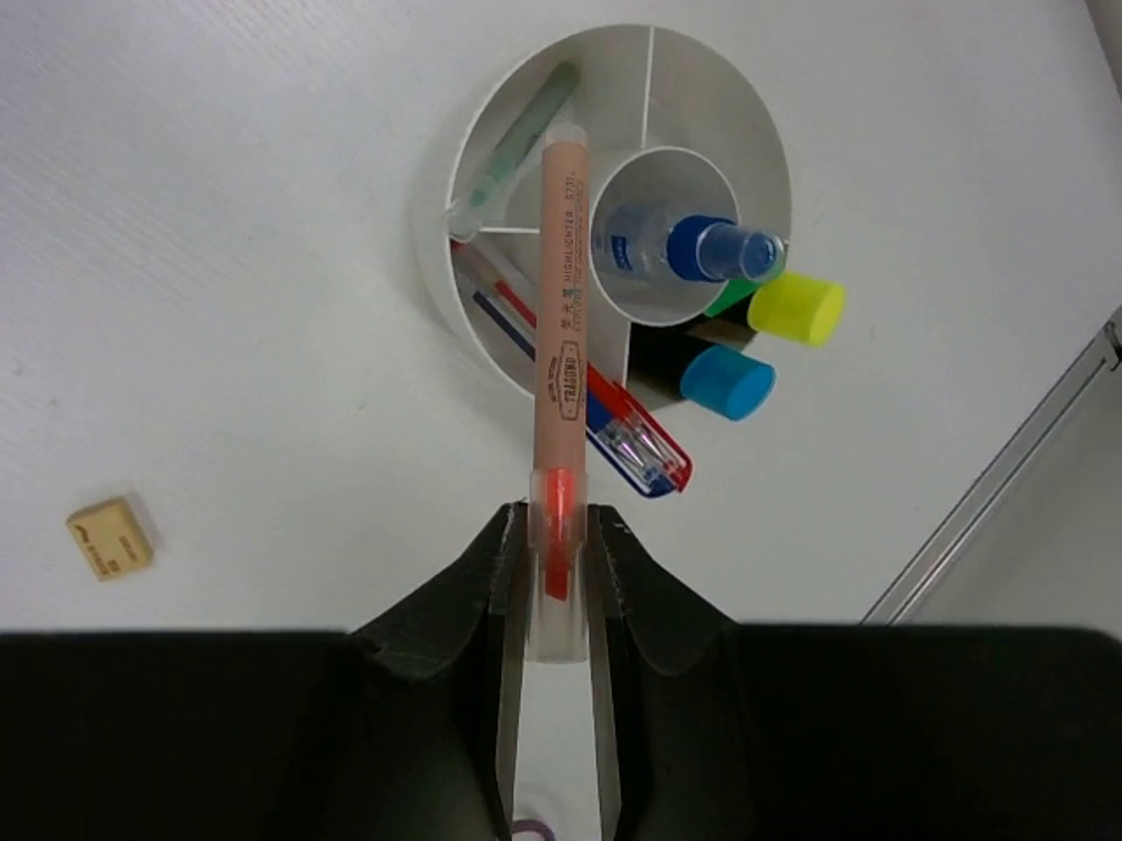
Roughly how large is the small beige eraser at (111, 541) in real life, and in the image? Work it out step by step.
Real size ≈ 3.3 cm
Endpoints: (94, 507), (127, 573)
Size in the image = √((127 - 94)² + (573 - 507)²) = 74 px
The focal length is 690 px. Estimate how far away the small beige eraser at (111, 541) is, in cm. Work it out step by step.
Depth = focal length · real size / size in the image = 690 · 3.3 / 74 = 30.8 cm
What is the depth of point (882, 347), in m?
0.449
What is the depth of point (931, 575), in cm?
55.3
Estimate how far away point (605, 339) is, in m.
0.278
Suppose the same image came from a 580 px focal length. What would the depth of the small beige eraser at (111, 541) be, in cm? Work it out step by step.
Depth = focal length · real size / size in the image = 580 · 3.3 / 74 = 25.9 cm
